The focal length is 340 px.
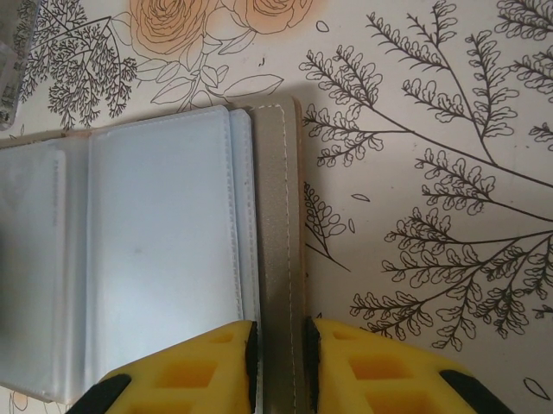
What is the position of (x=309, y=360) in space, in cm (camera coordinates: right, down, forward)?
(0.8, 4.1, 8.9)

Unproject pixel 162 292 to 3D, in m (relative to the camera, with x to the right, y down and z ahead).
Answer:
(-0.036, 0.027, 0.105)

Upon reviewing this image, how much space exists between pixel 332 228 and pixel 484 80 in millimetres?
52

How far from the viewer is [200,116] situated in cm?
10.2

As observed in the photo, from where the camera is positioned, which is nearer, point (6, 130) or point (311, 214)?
point (311, 214)

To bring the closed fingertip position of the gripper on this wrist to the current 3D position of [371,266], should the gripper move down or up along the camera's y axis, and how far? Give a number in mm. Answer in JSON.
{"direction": "up", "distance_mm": 20}

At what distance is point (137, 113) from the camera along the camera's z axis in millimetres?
122

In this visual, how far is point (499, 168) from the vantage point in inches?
3.10

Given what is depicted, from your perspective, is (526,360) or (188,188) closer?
(526,360)

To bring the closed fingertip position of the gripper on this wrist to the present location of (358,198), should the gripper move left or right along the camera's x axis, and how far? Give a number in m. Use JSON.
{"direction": "right", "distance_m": 0.020}

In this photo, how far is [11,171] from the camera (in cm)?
13.6

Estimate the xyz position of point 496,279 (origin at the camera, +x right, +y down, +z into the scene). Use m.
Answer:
(0.051, 0.017, 0.078)

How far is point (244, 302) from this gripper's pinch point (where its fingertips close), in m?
0.014

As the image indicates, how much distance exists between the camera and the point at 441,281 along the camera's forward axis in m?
0.083

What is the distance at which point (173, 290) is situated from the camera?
0.103 metres

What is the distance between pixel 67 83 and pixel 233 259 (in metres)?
0.107

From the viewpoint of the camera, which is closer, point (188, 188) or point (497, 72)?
point (497, 72)

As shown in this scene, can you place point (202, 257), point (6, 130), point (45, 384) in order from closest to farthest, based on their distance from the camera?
point (202, 257), point (45, 384), point (6, 130)

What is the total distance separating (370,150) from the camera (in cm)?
9.0

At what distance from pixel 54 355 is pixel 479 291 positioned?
139mm

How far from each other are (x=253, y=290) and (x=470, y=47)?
8.4cm

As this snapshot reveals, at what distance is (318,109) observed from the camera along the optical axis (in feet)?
0.316

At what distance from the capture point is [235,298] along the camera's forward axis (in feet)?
0.314

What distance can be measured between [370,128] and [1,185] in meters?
0.149

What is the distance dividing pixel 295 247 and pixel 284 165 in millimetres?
23

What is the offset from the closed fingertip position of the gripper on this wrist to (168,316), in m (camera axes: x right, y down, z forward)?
(-0.036, -0.001, 0.011)

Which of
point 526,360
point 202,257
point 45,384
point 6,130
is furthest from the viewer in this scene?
point 6,130
